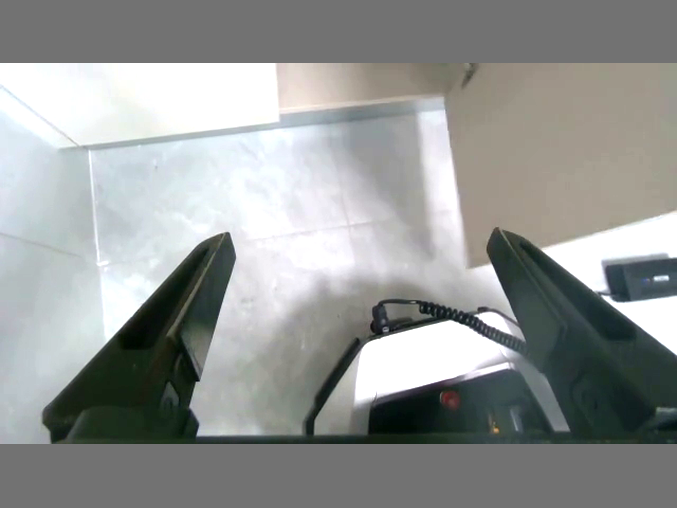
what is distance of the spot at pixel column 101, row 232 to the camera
29.2 inches

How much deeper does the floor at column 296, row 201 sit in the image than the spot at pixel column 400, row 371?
11.3 inches

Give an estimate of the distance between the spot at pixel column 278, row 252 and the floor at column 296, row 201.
5.2 inches

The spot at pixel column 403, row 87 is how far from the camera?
28.5 inches

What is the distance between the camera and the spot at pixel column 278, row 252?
31.0 inches

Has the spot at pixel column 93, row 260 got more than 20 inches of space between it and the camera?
yes

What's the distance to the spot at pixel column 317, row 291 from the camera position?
30.7 inches

